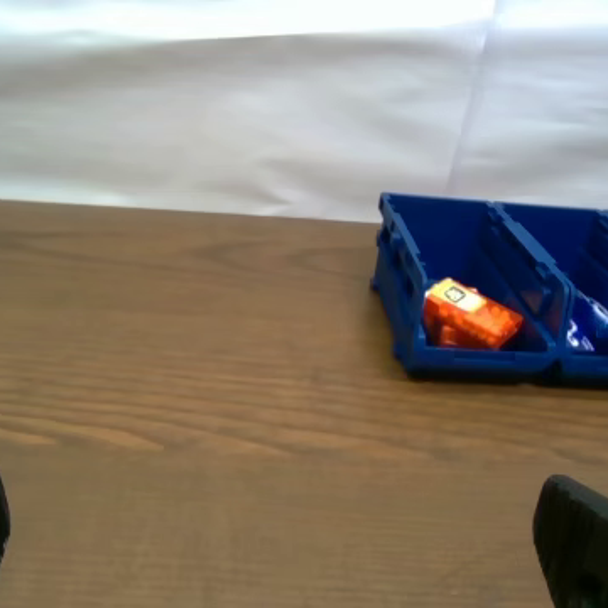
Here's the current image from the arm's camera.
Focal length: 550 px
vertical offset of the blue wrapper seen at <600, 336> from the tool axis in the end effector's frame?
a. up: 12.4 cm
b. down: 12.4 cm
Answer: b.
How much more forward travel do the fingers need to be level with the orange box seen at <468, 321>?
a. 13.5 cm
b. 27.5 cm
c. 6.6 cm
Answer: b.
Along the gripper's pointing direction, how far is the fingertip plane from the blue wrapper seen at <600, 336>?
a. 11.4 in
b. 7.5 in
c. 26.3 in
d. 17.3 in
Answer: a.
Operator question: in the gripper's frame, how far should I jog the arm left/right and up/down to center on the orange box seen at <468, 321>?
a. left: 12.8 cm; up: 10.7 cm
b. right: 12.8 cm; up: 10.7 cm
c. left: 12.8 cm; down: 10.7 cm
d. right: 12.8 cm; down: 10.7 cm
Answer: d.
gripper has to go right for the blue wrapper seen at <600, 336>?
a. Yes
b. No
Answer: a.
